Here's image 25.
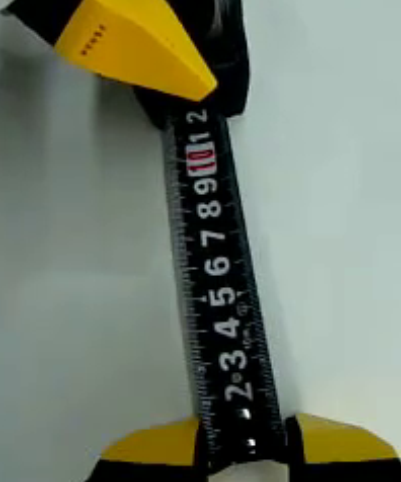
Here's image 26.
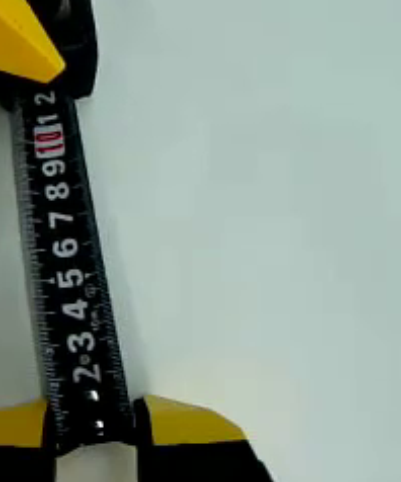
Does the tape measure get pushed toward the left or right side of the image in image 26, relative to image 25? left
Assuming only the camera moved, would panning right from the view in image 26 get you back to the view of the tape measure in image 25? no
